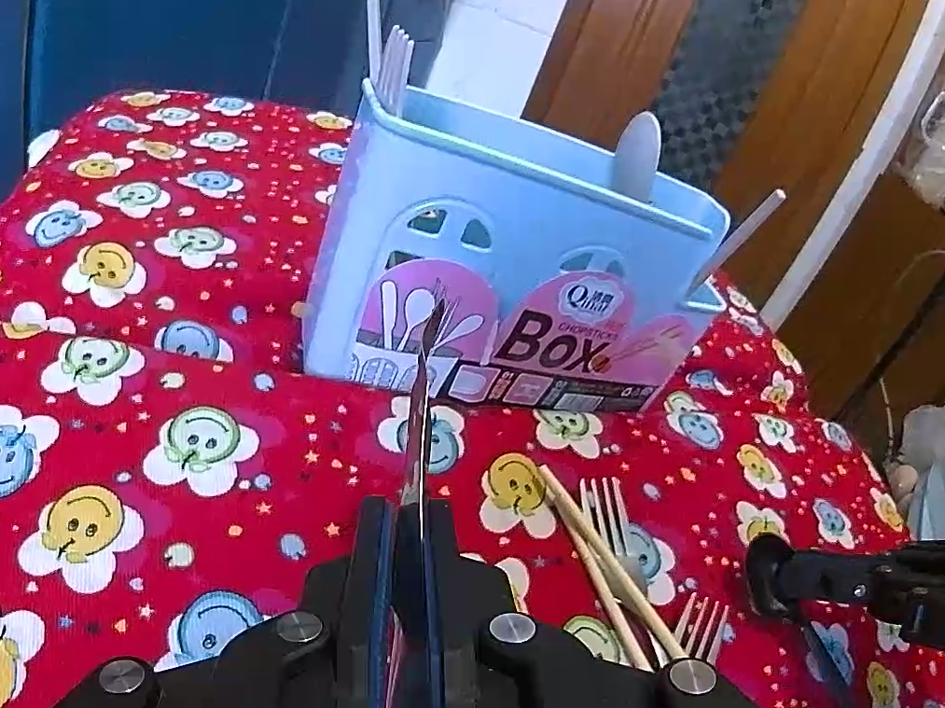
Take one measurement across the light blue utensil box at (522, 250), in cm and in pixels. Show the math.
Actual size ≈ 12.6 cm
Edge pixels: (502, 403), (539, 125)
Size in pixels = √((539 - 502)² + (403 - 125)²) = 280 px
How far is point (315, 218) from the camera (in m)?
0.33
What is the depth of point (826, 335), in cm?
116.9
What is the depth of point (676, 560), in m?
0.21
